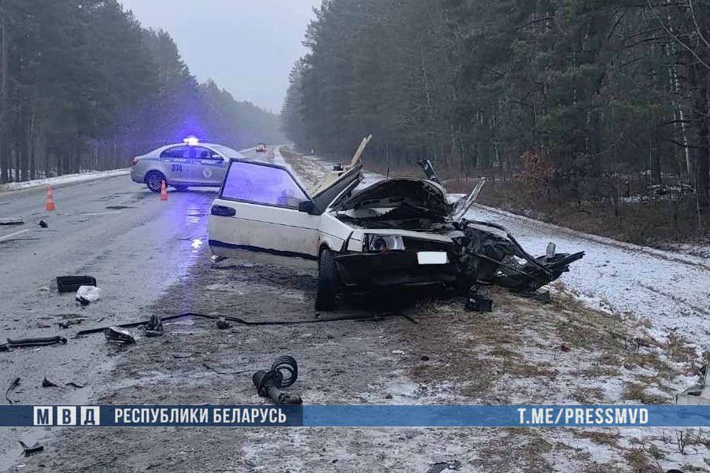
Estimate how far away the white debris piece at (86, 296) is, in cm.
766.0
